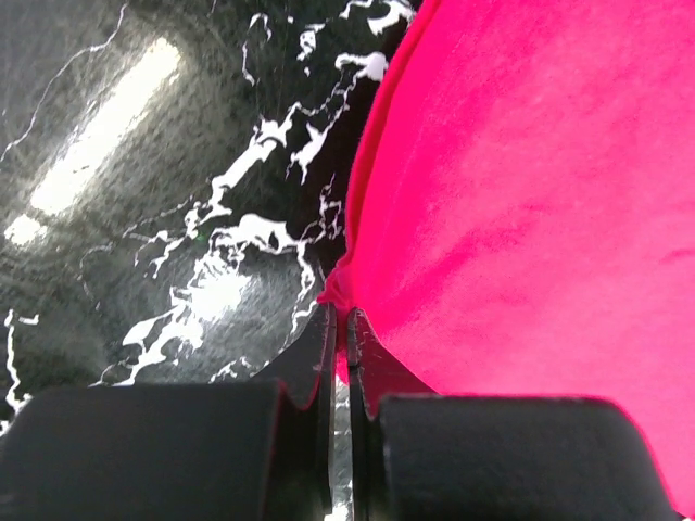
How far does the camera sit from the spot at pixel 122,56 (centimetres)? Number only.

14.2

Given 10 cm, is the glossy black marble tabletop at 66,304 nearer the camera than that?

Nope

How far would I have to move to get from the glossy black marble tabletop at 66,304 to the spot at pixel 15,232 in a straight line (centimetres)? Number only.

3.2

